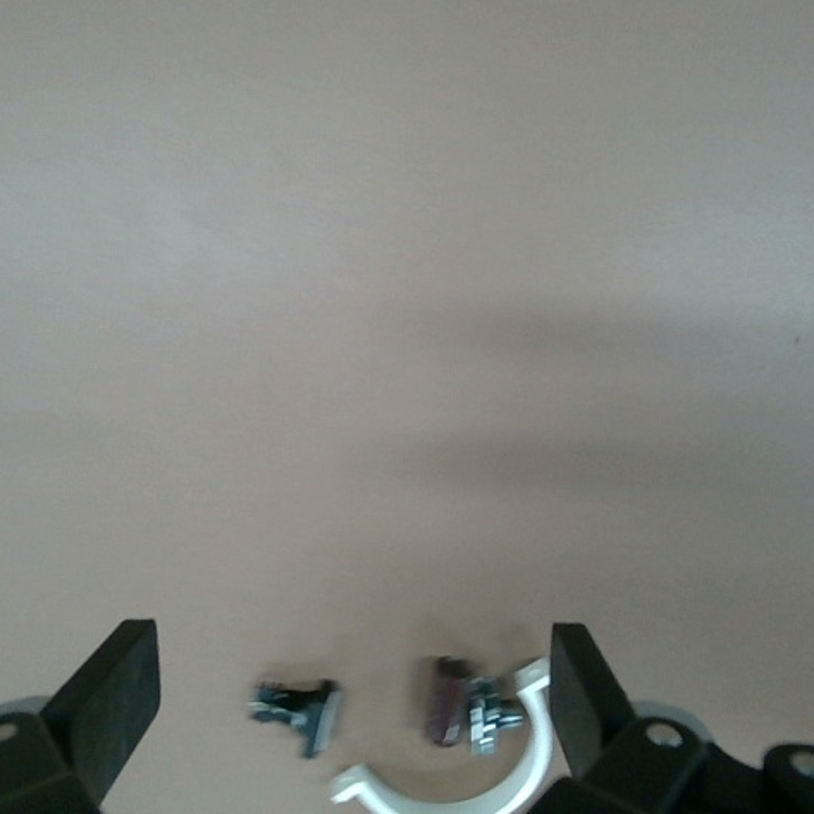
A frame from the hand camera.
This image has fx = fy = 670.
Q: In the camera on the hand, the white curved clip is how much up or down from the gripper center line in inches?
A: Shift 10.6 inches down to line up.
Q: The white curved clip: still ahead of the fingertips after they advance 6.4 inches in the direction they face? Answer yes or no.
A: Yes
